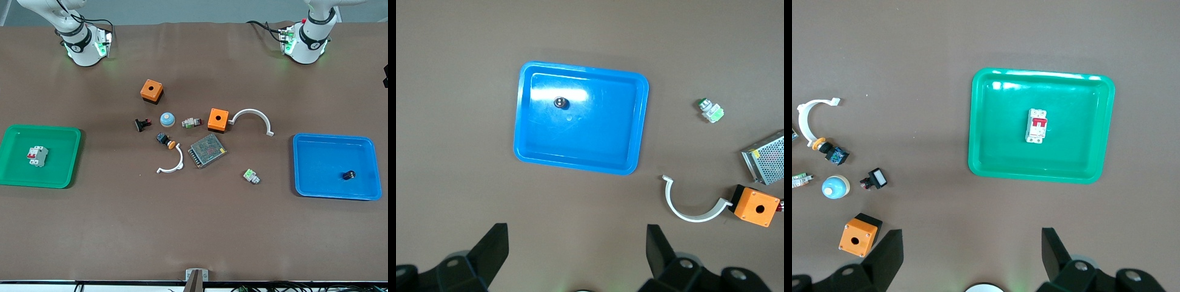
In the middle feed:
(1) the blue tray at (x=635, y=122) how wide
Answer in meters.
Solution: 0.334 m
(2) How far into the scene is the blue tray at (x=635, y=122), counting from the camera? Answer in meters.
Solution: 0.611 m
